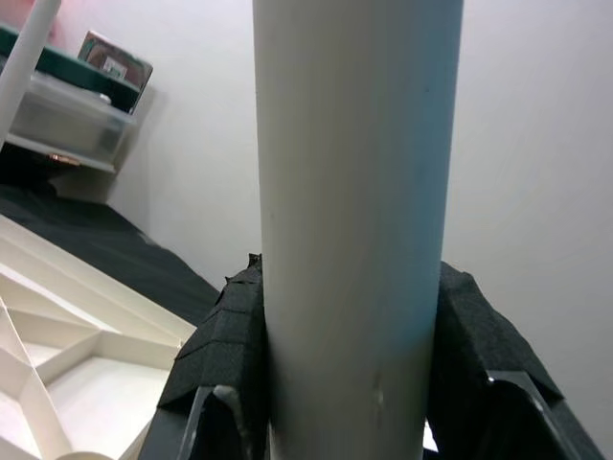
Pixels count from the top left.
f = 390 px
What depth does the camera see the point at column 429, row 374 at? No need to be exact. 3 inches
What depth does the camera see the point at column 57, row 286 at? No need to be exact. 21 inches
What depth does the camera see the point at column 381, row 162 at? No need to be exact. 2 inches
